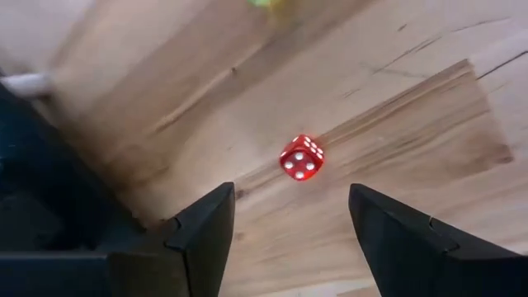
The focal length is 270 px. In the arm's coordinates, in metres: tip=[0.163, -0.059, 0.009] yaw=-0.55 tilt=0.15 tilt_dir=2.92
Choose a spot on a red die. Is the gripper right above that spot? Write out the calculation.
Red die: pixel (301, 160)
Spot straight below the gripper: (293, 174)
Error right in the picture ≈ 0.004 m
Error up in the picture ≈ 0.013 m
Picture right, in the arm's axes = (cos(yaw), sin(yaw)) = (cos(-0.55), sin(-0.55)) = (0.853, -0.523)
Picture up, in the arm's axes = (-sin(yaw), cos(yaw)) = (0.523, 0.853)
Move = error right × picture right + error up × picture up = 0.004 × (0.853, -0.523) + 0.013 × (0.523, 0.853) = (0.010, 0.009) m
Target = tip + move = (0.163, -0.059) + (0.010, 0.009) = (0.173, -0.050) m
Distance to move = √(0.010² + 0.009²) = 0.013 m
Lined up (within 0.02 m)? 0.013 < 0.02, so yes
